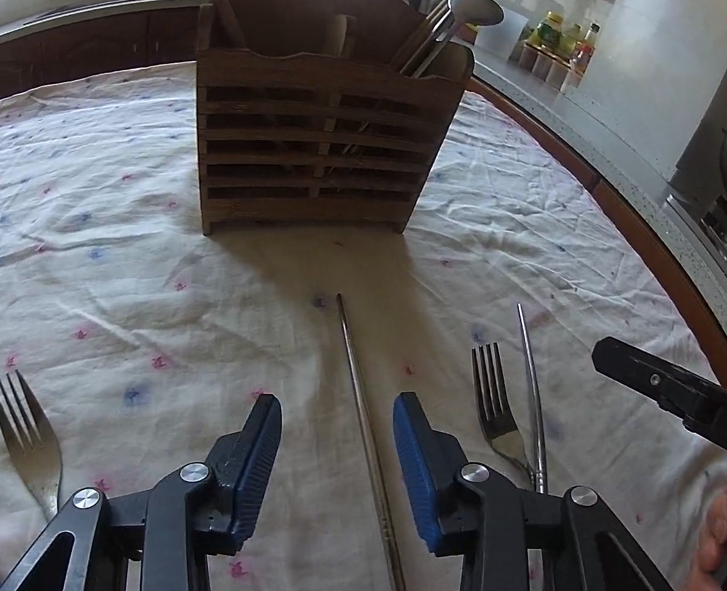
How far into the scene is the surface at column 551, row 354, counting from the camera? (Unit: cm)
23 centimetres
How far off is the surface at column 429, row 498 from whoever took this picture? (Unit: cm)
7 centimetres
How far away from the viewer does the surface at column 120, row 98 sit? (Unit: cm)
32 centimetres
Of the surface at column 249, row 322 and the surface at column 636, row 296, which has the smaller depth?
the surface at column 249, row 322
How far is the surface at column 163, row 226 from me, looking through this camera? (Unit: cm)
21 centimetres
Compute the norm of the vector from the surface at column 429, row 498 to the surface at column 636, row 296. (Unit: cm)
36 centimetres
